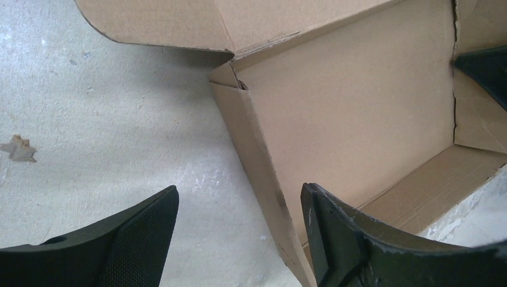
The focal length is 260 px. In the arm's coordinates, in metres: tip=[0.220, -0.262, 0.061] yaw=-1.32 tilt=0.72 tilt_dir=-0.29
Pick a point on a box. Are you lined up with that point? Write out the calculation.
Box: pixel (351, 109)
Going straight down, the gripper lands at: (218, 163)
Offset right in the picture ~ 0.124 m
Offset up in the picture ~ 0.037 m
Picture right, in the arm's axes = (cos(yaw), sin(yaw)) = (cos(-1.32), sin(-1.32)) = (0.248, -0.969)
Picture up, in the arm's axes = (-sin(yaw), cos(yaw)) = (0.969, 0.248)
Move = offset right * picture right + offset up * picture up = 0.124 * (0.248, -0.969) + 0.037 * (0.969, 0.248) = (0.067, -0.111) m
Target = tip + move = (0.220, -0.262) + (0.067, -0.111) = (0.287, -0.373) m
Distance to move = sqrt(0.067**2 + (-0.111)**2) = 0.130 m
Lined up (within 0.02 m)? 0.130 >= 0.02, so no
